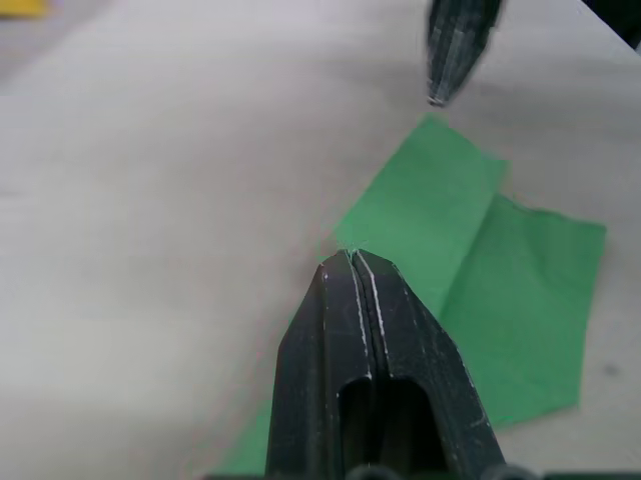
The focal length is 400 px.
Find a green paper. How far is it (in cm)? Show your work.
Position in the image: (504, 272)
Endpoints: (371, 184), (582, 353)
Size in the image = sqrt((582 - 371)^2 + (353 - 184)^2) = 270 px
Real size: about 8.3 cm
Distance from the camera = focal length * real size / size in the image = 400 * 8.3 / 270 = 12.3 cm
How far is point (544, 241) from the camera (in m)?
0.136
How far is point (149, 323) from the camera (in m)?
0.117
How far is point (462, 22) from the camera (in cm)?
17.2
